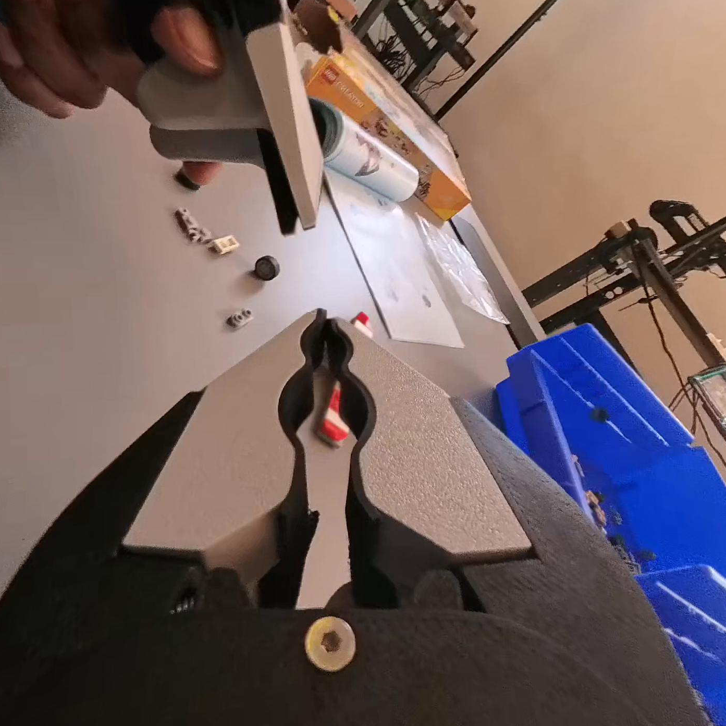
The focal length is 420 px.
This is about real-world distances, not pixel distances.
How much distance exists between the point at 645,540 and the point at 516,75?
126.93 inches

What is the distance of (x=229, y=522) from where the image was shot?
67 mm

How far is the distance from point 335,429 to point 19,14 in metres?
0.216

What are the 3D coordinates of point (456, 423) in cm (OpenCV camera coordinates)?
(1.9, 1.3, 9.1)

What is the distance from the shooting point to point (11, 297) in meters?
0.145

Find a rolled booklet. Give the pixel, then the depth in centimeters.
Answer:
(367,161), 41.3 centimeters

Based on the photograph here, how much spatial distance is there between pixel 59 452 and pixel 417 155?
20.52 inches

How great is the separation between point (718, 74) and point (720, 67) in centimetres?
3.5

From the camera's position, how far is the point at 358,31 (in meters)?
2.402

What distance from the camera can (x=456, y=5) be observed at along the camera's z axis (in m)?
2.492

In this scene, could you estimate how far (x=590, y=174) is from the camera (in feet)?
8.499

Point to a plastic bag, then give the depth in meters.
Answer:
[459, 272], 0.519 meters

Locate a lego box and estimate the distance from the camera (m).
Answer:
(378, 110), 0.484 m

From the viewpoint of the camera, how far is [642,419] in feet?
1.585

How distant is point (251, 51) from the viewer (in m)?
0.135

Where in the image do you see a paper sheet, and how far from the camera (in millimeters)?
[400, 288], 391 millimeters

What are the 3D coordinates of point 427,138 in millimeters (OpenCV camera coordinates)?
(85, -308, 579)

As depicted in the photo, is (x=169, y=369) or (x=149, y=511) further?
(x=169, y=369)

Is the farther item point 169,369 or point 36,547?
point 169,369

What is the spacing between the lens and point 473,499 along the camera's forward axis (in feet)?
0.247
